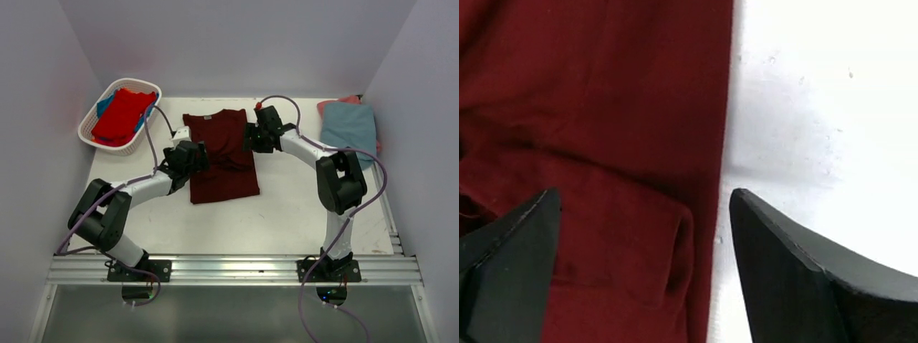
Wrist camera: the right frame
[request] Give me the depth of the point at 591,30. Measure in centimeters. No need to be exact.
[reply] Approximately 18cm.
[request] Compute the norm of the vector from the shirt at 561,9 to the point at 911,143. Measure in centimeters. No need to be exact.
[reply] Approximately 15cm.
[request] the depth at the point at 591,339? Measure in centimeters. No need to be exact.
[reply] Approximately 23cm.
